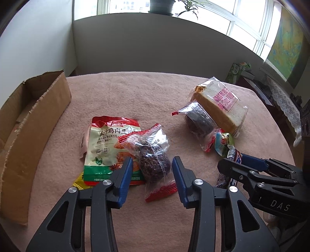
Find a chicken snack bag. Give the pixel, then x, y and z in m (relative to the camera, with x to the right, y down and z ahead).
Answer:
[104, 144], at (-0.059, 0.018, 0.137)

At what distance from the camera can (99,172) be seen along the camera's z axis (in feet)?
0.383

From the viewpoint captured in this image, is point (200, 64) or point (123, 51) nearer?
point (123, 51)

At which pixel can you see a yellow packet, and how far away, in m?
(79, 182), 0.109 m

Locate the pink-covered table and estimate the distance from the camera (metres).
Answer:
[135,91], 0.228 metres

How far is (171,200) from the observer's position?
0.378 feet

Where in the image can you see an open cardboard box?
[33,120]

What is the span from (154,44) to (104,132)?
65.3 centimetres

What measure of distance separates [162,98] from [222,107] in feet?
0.378

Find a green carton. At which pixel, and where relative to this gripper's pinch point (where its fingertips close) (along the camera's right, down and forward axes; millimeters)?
(238,69), offset (641, -476, 502)

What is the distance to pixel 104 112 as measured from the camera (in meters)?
0.186

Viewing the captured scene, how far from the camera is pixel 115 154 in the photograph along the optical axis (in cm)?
13.0

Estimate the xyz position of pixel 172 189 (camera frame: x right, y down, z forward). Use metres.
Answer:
(0.022, 0.067, 0.119)

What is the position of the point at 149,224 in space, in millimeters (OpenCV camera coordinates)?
(-3, 101, 95)

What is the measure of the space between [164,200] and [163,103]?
0.163 m

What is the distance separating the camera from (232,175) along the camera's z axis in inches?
3.98

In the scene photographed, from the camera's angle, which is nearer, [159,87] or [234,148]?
[234,148]

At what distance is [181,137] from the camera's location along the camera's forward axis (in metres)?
0.173

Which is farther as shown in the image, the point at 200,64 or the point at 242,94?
the point at 200,64

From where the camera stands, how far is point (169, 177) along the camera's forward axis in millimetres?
120

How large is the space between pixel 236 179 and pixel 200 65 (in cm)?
81.5

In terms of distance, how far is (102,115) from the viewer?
7.10 inches
